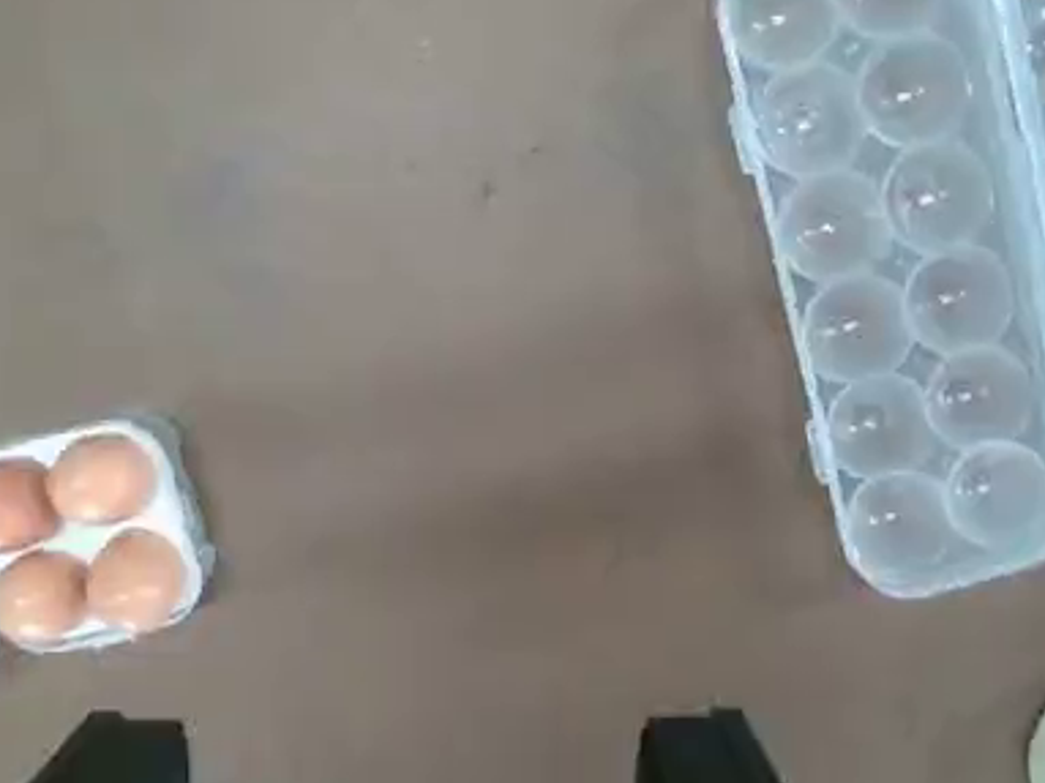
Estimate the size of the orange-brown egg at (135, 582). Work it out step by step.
True span ≈ 4.5 cm
Opposite edges: (121, 628), (152, 532)
Span in pixels = sqrt((152 - 121)^2 + (628 - 532)^2) = 101 px
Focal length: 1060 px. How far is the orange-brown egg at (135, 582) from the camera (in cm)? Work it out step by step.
Depth = focal length * true span / span in pixels = 1060 * 4.5 / 101 = 47.2 cm
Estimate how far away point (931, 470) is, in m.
0.492
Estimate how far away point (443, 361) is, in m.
0.504
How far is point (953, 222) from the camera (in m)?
0.471
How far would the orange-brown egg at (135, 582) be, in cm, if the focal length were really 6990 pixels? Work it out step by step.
Depth = focal length * true span / span in pixels = 6990 * 4.5 / 101 = 311.4 cm
